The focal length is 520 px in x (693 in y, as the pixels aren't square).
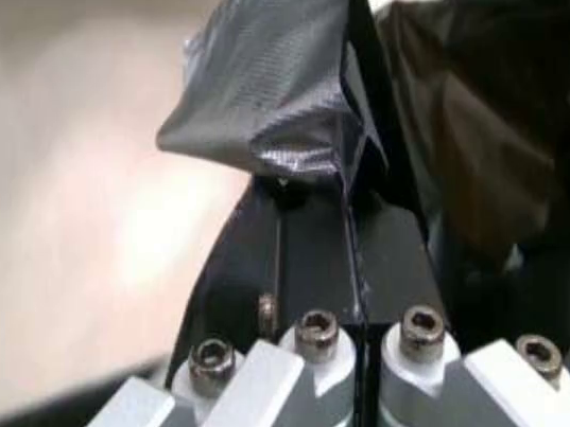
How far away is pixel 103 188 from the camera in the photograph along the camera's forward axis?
44.2 centimetres

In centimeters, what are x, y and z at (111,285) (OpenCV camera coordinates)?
(-15.9, 5.0, 48.2)

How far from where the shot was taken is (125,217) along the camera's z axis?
459 millimetres

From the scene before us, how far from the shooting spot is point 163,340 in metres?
0.526

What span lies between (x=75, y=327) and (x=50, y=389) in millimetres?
58

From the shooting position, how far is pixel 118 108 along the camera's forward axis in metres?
0.420

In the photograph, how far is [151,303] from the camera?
1.651 feet

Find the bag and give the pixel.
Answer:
[280, 68]

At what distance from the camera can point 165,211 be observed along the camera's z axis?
470mm

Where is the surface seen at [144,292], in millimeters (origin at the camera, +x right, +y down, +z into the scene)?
(-133, 56, 497)

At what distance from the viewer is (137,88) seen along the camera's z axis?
1.376 feet

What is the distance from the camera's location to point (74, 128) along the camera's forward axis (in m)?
0.415
